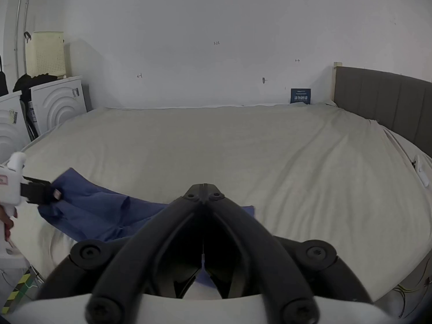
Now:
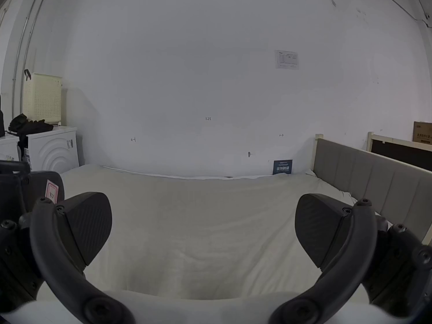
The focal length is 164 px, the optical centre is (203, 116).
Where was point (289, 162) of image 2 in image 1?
[308, 91]
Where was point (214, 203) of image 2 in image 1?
[227, 123]
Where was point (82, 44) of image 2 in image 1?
out of view
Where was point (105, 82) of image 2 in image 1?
[107, 25]
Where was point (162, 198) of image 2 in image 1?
[169, 123]
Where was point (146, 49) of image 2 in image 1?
out of view
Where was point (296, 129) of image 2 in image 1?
[313, 55]
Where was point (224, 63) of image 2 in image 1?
out of view
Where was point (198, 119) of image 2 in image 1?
[206, 44]
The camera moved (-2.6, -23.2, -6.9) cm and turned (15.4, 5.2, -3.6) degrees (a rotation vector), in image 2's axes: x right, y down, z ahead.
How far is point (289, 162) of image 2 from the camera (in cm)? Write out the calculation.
In image 1: (308, 91)
Lens distortion: too large to triangulate
Depth by eye ≈ 127.3 cm
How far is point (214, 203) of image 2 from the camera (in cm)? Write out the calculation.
In image 1: (227, 123)
Lens distortion: too large to triangulate
Depth by eye ≈ 84.9 cm
